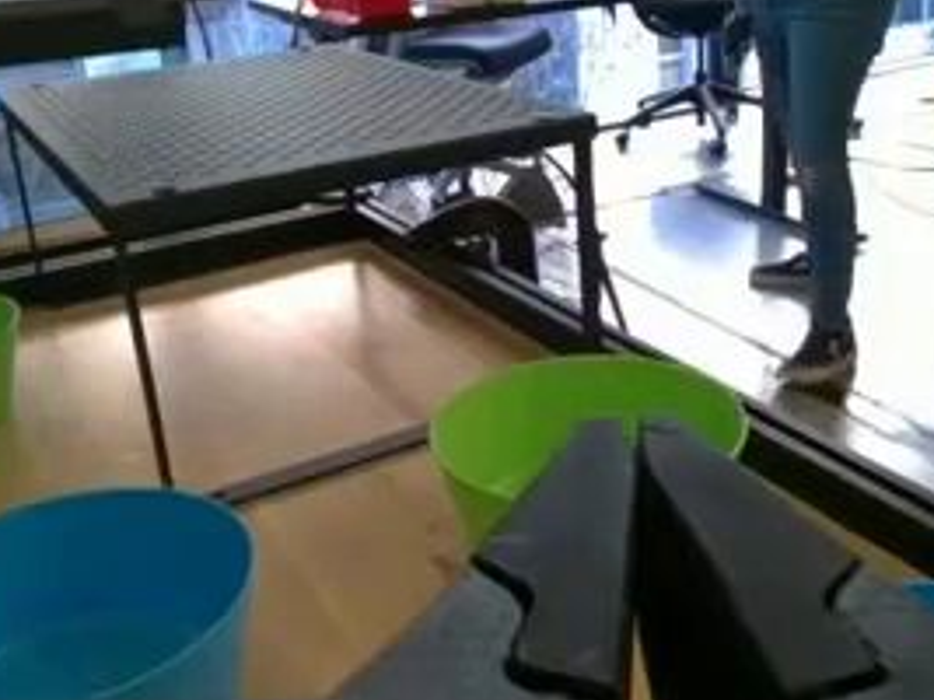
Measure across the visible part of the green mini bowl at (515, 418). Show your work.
Real size ≈ 11.1 cm
Edge pixels: (447, 472), (708, 382)
Size in pixels = sqrt((708 - 447)^2 + (472 - 382)^2) = 276 px
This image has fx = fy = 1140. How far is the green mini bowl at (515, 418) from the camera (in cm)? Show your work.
Distance = focal length * real size / size in pixels = 1140 * 11.1 / 276 = 45.8 cm
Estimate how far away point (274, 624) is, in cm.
40.2
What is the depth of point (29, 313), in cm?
70.8
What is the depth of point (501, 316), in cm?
65.7
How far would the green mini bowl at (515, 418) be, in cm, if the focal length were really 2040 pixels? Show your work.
Distance = focal length * real size / size in pixels = 2040 * 11.1 / 276 = 82.0 cm
